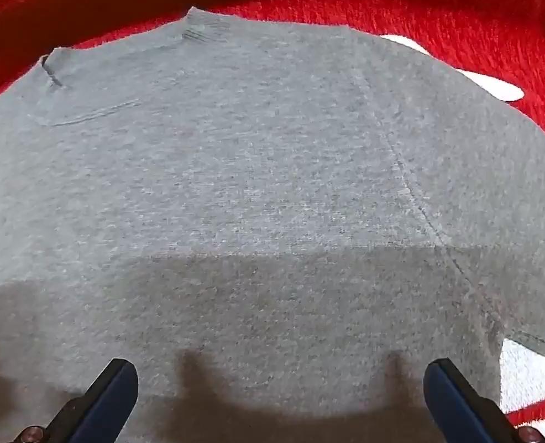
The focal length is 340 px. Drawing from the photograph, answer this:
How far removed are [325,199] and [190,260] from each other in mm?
69

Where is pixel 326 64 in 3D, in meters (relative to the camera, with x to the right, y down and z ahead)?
(0.031, -0.093, 0.183)

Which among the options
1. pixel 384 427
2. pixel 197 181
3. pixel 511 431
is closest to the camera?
pixel 511 431

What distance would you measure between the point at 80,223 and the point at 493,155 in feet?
0.767

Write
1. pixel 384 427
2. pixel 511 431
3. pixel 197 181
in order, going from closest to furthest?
pixel 511 431 → pixel 384 427 → pixel 197 181

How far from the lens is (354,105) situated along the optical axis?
0.563 ft

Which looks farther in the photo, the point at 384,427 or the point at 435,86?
the point at 435,86

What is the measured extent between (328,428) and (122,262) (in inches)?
4.97

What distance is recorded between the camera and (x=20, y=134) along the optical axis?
197 millimetres

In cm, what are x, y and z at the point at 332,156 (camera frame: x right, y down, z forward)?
(2.9, -3.2, 16.3)

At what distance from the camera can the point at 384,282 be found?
0.144m

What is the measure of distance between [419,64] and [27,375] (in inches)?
11.74

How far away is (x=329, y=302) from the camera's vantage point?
143 millimetres

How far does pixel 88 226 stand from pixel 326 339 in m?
0.138

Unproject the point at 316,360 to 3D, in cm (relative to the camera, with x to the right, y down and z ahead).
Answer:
(1.9, 5.9, 13.6)

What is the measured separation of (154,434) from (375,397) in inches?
4.11

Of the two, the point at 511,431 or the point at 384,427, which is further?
the point at 384,427

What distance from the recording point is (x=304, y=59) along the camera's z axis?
18.6 centimetres

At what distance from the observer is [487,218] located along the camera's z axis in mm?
148

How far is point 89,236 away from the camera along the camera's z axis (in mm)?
168

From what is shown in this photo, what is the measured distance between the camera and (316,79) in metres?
0.180

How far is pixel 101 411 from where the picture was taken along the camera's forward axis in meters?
0.080

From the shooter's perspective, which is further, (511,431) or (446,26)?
(446,26)
